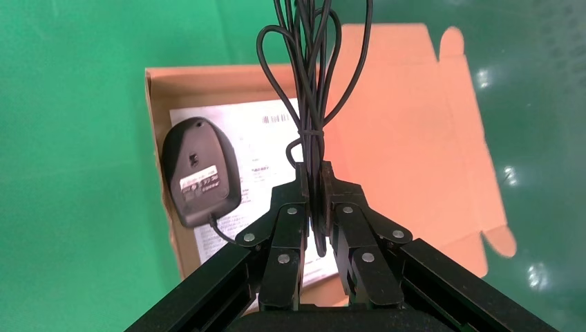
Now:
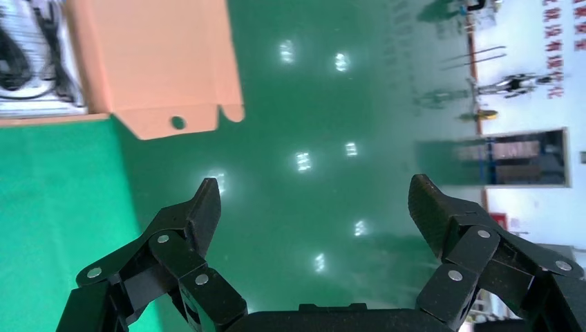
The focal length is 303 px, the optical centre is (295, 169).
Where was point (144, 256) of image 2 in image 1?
on the gripper
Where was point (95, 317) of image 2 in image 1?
on the gripper
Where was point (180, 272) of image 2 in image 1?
on the gripper
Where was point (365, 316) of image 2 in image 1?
on the gripper
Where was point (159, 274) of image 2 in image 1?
on the gripper
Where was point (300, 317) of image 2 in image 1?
on the gripper
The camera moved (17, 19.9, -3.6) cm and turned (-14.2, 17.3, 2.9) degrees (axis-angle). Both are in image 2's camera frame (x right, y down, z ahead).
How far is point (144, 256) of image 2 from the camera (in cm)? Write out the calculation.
Match in image 1: it moves with the camera, so can't triangulate
Depth by eye: about 9.9 cm
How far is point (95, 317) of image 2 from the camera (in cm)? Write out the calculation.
Match in image 1: it moves with the camera, so can't triangulate
Depth by eye: about 7.4 cm
